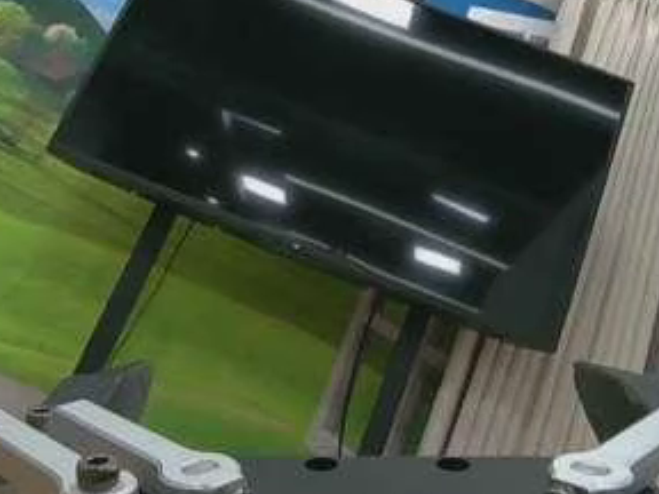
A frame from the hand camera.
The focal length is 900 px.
Q1. Measure how far the surface at x=307, y=83 and the surface at x=447, y=37 are from each other. Roughly is fine. Don't use digits.
A1. one foot

Q2. distance from the surface at x=390, y=138 to the surface at x=104, y=339? Roughly is fine. Don't use digits.
A2. two feet

Q3. How far is the surface at x=589, y=216 from where the picture was taken? Roughly is fine. Don't use digits.
A3. five feet

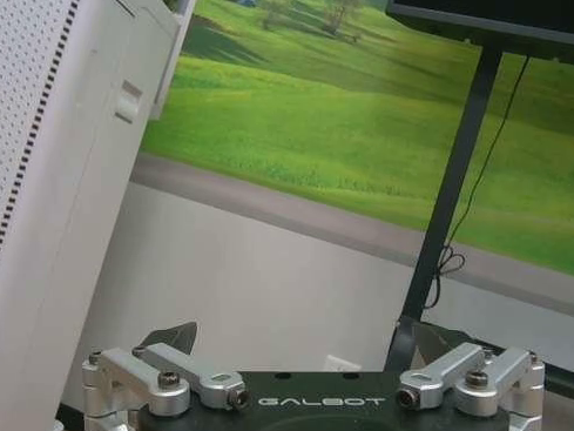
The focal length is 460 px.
Q4. Measure how far the surface at x=558, y=411 and the surface at x=278, y=25 are from each other. Roughly is fine. Don't use digits.
A4. four feet

Q5. distance from the surface at x=59, y=48 to the surface at x=534, y=89? Roughly is fine. Don't use digits.
A5. three feet

Q6. How far is the surface at x=278, y=25 from where the picture was taken? Roughly is fine. Don't use digits.
A6. four feet

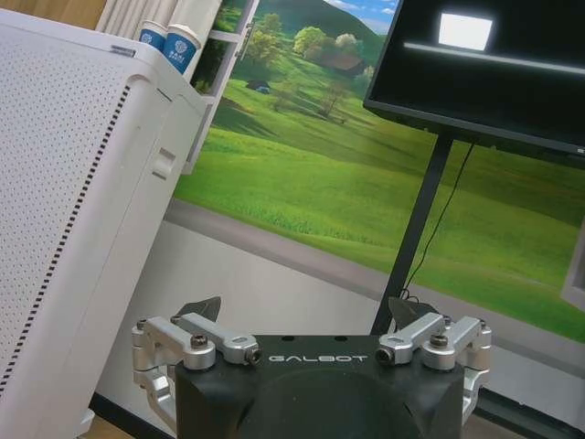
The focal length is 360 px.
Q7. Measure how far the surface at x=15, y=277 and the surface at x=271, y=36 are from each other. Roughly is fine. Don't use digits.
A7. three feet

Q8. distance from the surface at x=19, y=403 to the surface at x=450, y=215? Roughly is fine. Don't use digits.
A8. four feet

Q9. How far is the surface at x=292, y=48 from where the picture was taken? Roughly is fine. Don't use digits.
A9. four feet

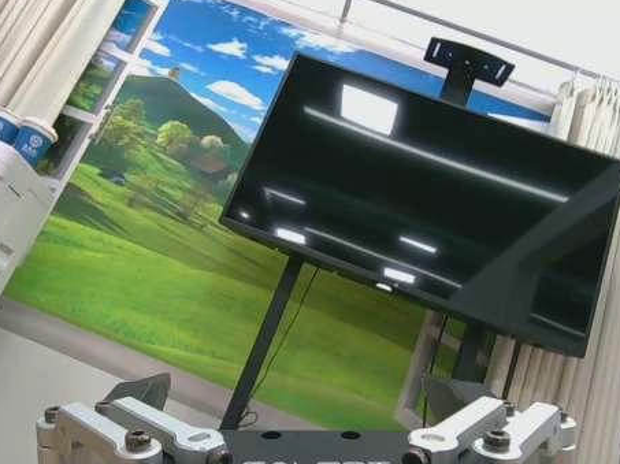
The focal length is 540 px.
Q10. Measure how far the surface at x=95, y=392 and the surface at x=288, y=229 are from each other. Roughly is fine. Don't use digits.
A10. two feet

Q11. distance from the surface at x=132, y=136 to the surface at x=341, y=21? Roughly is fine. Don't use digits.
A11. three feet

Q12. How far is the surface at x=394, y=13 from where the picture was taken? Roughly is fine. Don't use digits.
A12. six feet

